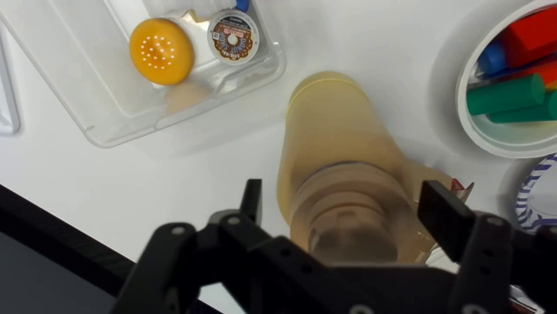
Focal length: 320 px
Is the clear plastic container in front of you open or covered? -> It is open, with no lid on top.
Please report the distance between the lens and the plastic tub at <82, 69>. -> 310mm
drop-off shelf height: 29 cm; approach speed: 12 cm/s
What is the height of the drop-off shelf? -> 29 cm
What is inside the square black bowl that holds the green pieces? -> The bowl is actually round and white, and besides the green pieces it holds red and blue ones.
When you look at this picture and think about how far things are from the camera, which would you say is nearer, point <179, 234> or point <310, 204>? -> point <179, 234>
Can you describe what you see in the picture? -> Your black gripper is over a white surface with a translucent tan object between its fingers, near a clear container holding a yellow-orange piece with small holes and a round pod, and a white bowl of red, green and blue pieces.
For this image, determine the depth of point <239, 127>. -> 407mm
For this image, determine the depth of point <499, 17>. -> 334mm
